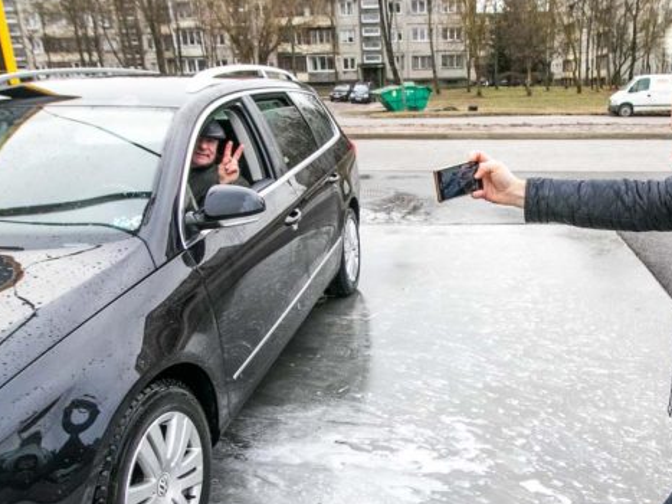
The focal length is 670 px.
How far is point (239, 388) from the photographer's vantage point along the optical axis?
274 cm

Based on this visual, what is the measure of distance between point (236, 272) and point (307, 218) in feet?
3.53

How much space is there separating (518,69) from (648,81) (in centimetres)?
3425

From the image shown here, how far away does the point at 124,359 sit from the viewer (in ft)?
6.52

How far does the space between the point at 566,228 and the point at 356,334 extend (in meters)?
3.53

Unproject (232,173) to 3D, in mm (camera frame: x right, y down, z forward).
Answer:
(-481, -364, 3369)

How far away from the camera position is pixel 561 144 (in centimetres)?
1519

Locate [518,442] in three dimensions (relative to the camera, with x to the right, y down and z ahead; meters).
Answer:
(0.82, 0.86, 2.85)

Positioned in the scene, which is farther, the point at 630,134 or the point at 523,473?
the point at 630,134

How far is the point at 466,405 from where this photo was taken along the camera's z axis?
3.21 m

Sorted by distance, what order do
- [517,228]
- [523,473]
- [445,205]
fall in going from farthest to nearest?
[445,205] > [517,228] > [523,473]

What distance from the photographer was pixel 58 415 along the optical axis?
5.69 feet

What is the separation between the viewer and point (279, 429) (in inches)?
122

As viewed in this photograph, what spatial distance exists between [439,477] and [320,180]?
2.15m

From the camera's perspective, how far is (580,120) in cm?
2289

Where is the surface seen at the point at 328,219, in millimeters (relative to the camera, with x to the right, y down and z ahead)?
(-26, -190, 4275)

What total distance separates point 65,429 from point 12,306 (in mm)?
421

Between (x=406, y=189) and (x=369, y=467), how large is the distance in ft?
23.0

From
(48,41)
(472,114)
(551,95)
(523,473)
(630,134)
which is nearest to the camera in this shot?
(523,473)

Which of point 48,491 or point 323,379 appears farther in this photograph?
point 323,379

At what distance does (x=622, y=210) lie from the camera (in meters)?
1.90

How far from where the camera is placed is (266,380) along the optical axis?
11.9 ft

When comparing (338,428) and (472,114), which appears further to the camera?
(472,114)
